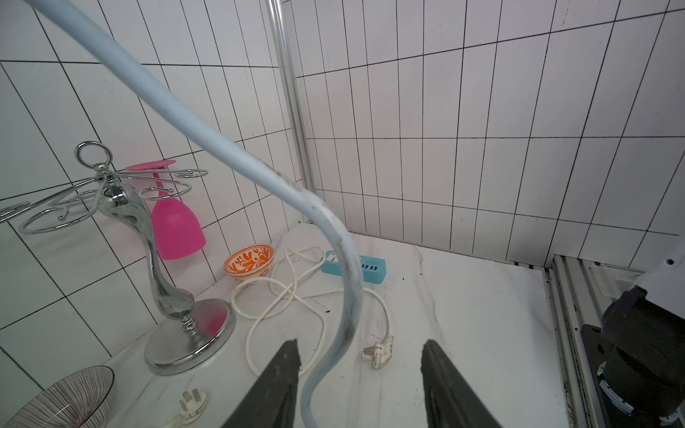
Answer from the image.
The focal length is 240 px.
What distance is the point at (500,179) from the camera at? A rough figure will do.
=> 537mm
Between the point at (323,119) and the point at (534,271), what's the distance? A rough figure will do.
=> 620mm
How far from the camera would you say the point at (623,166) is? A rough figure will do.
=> 431mm
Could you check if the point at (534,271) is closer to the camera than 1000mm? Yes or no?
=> yes
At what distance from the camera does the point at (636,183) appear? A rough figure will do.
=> 432mm
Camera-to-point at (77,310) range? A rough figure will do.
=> 405mm
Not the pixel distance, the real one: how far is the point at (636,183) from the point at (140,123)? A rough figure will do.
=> 899mm
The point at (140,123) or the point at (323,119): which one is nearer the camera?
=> the point at (140,123)
